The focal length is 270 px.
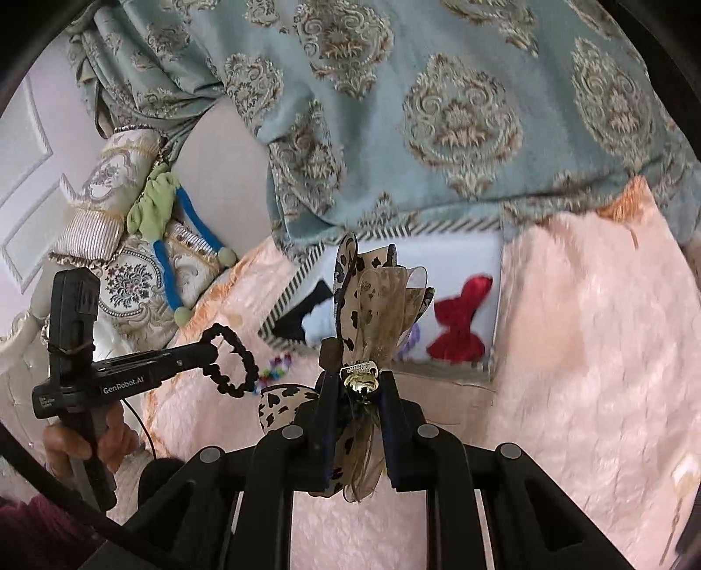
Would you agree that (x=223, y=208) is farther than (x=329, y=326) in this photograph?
Yes

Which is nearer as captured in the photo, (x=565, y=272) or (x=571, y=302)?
(x=571, y=302)

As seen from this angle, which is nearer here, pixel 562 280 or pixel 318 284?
pixel 562 280

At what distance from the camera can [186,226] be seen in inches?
33.44

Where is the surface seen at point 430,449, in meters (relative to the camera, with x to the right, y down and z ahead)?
(0.021, 0.038, 0.066)

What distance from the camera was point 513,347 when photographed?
223mm

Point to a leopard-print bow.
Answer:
[376, 302]

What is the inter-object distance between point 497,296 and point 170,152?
113.0 cm

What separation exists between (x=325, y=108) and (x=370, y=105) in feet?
0.276

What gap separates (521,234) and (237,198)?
74.4 cm

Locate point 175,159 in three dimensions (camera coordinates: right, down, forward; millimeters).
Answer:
(-657, -560, 724)

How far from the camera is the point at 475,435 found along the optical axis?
19.1 cm

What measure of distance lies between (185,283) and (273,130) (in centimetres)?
58.0

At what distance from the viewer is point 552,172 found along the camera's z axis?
0.288 m

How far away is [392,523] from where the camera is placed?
17.1cm

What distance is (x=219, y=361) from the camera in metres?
0.404

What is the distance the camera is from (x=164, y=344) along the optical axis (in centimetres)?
68.1

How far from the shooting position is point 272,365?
1.223 feet
